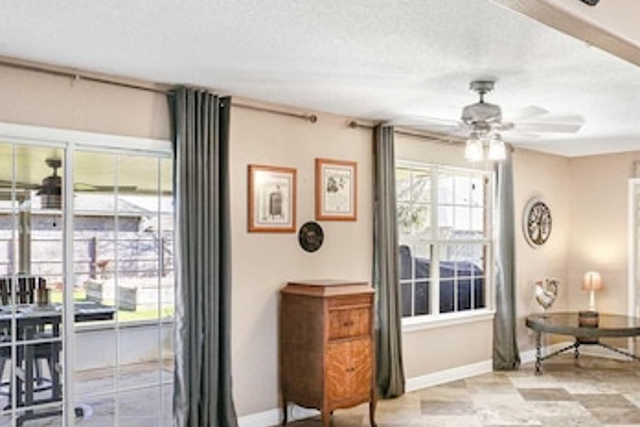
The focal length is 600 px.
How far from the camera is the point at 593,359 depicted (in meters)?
6.54

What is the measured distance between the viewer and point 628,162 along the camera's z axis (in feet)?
21.9

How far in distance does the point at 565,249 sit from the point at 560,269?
11.0 inches

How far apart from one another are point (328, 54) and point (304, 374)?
2.28 meters

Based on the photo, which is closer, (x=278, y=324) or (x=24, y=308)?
(x=24, y=308)

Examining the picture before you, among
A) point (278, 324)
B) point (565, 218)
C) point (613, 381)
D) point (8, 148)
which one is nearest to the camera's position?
point (8, 148)

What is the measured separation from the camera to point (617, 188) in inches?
266

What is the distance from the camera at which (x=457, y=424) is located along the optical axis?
14.5ft

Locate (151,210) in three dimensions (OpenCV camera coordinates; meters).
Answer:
(-1.12, -0.01, 4.26)

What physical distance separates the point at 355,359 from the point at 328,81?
1.98 m

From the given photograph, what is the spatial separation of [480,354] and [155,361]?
11.2 feet

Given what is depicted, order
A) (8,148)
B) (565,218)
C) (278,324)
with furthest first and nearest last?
1. (565,218)
2. (278,324)
3. (8,148)

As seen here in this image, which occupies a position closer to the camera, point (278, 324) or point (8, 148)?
point (8, 148)

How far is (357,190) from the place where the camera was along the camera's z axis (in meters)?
5.19

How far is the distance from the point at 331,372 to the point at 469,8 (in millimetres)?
2640

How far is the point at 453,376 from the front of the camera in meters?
5.82

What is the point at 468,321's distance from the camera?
601 cm

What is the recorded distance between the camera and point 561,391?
5257 mm

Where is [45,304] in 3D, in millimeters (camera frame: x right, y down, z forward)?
(-1634, 559, 3836)

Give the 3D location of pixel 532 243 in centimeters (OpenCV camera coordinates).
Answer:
(246, 35, 670)

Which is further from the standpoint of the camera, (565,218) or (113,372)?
(565,218)

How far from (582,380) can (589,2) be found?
4.80 meters

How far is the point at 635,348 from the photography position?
6444mm
